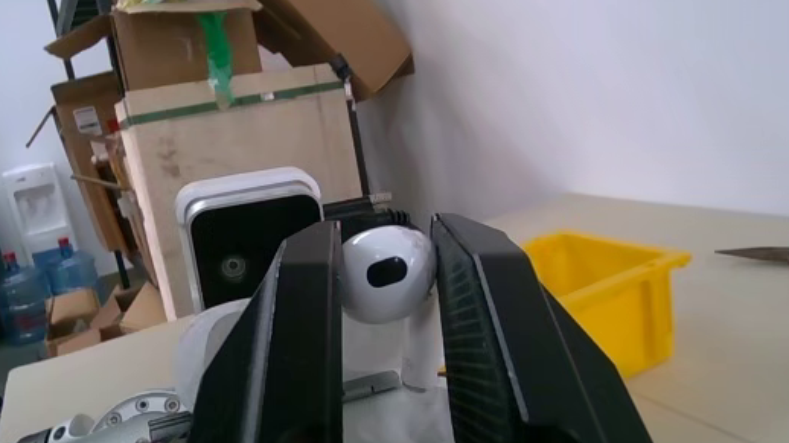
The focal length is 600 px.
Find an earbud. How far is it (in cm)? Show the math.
Position in the image: (384, 276)
Edge pixels: (388, 226), (388, 321)
Apparent size = 321 − 226 = 95 px
Physical size ≈ 1.5 cm
Depth = focal length × physical size / apparent size = 600 × 1.5 / 95 = 9.5 cm
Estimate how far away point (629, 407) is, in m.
0.061
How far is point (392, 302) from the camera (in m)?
0.094
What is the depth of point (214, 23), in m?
1.011
